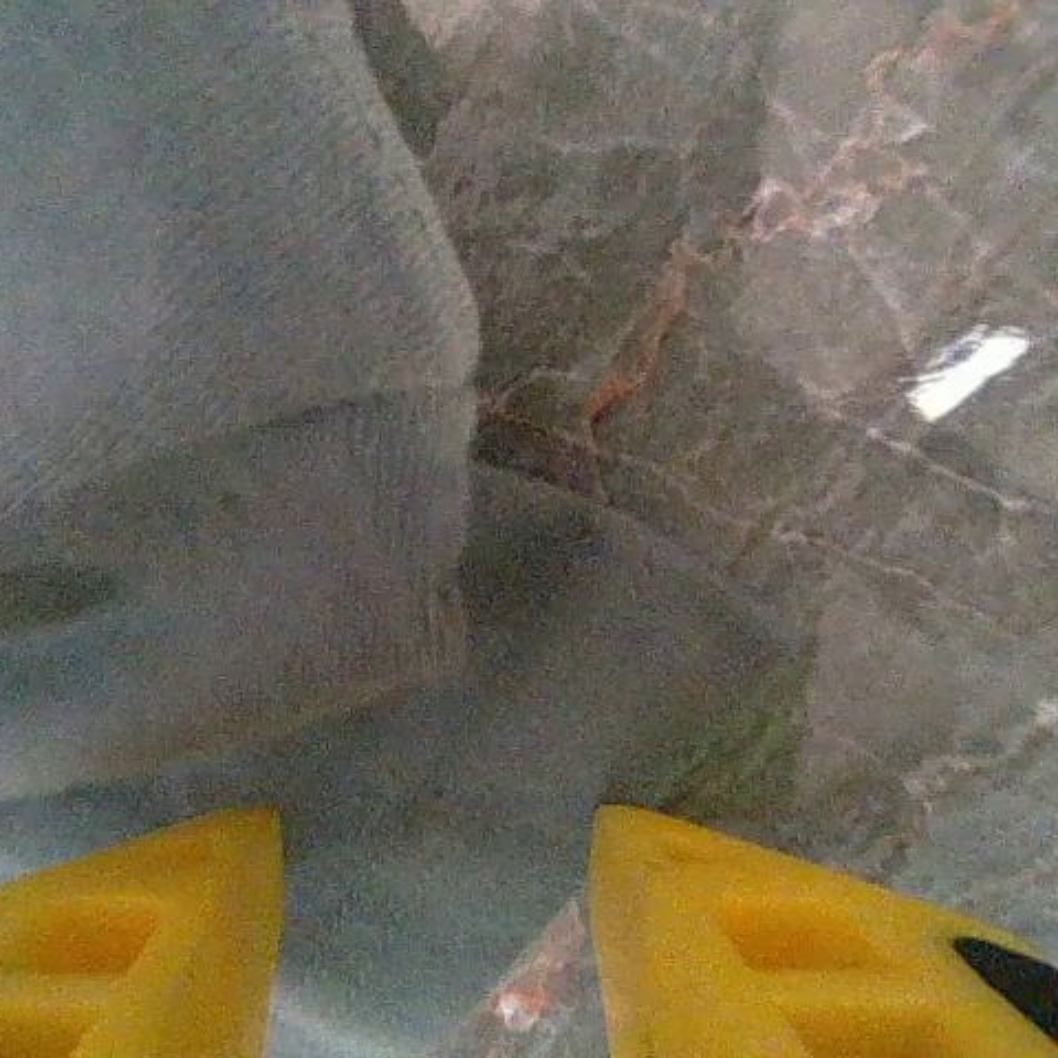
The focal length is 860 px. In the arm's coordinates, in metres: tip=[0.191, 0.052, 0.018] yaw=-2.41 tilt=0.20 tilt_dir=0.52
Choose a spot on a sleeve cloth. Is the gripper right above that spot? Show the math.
Sleeve cloth: at (51, 331)
Spot straight below the gripper: (441, 832)
Gap right in the picture ≈ -0.036 m
Gap up in the picture ≈ 0.054 m
Picture right, in the arm's axes = (cos(yaw), sin(yaw)) = (cos(-2.41), sin(-2.41)) = (-0.744, -0.668)
Picture up, in the arm's axes = (-sin(yaw), cos(yaw)) = (0.668, -0.744)
Move = gap right · picture right + gap up · picture up = -0.036 · (-0.744, -0.668) + 0.054 · (0.668, -0.744) = (0.063, -0.016) m
Goal = tip + move = (0.191, 0.052) + (0.063, -0.016) = (0.254, 0.036) m
Distance to move = √(0.063² + (-0.016)²) = 0.065 m
Lined up (within 0.02 m)? 0.065 ≥ 0.02, so no
